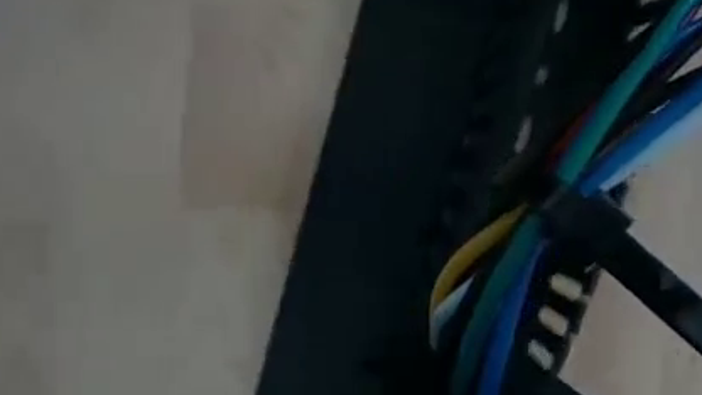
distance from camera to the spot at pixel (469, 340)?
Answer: 3.2 inches
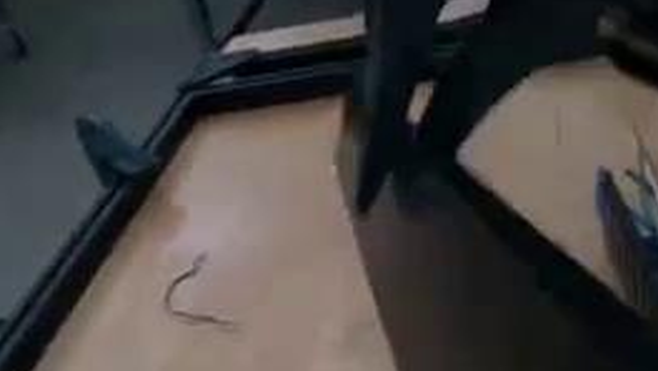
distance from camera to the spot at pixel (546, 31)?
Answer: 8.7 inches
